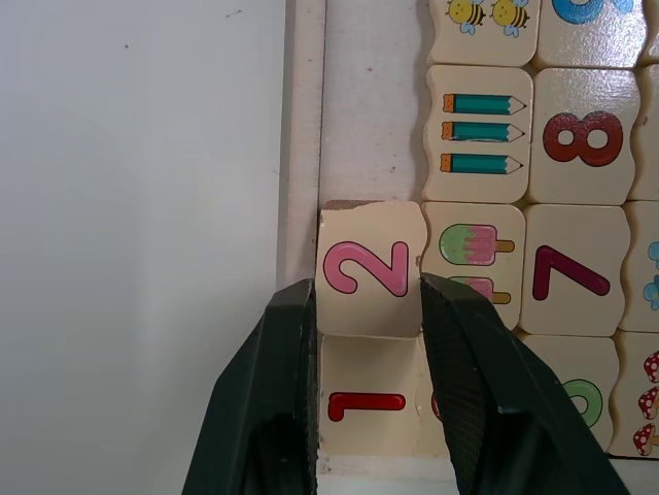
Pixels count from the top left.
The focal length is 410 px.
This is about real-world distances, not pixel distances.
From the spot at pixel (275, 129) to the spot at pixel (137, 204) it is 1.7 inches.
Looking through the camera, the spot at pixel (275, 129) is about 4.4 inches away.
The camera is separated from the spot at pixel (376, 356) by 4.4 inches.
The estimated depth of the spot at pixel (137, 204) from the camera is 4.5 inches.
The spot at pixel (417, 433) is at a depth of 4.5 inches.
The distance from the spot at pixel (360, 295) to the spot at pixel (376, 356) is 0.9 inches.
